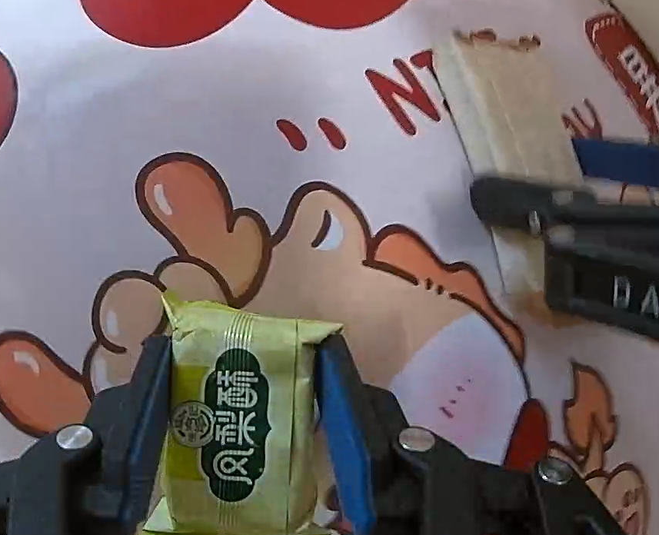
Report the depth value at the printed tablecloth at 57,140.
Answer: 13.1 centimetres
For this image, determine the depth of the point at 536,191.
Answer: 13.8 centimetres
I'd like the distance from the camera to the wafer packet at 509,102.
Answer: 17.4 centimetres
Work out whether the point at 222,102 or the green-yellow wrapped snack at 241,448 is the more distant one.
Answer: the point at 222,102
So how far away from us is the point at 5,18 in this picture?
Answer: 13.4 centimetres
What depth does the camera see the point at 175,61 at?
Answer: 15.1 centimetres
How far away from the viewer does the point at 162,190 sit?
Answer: 13.9 centimetres
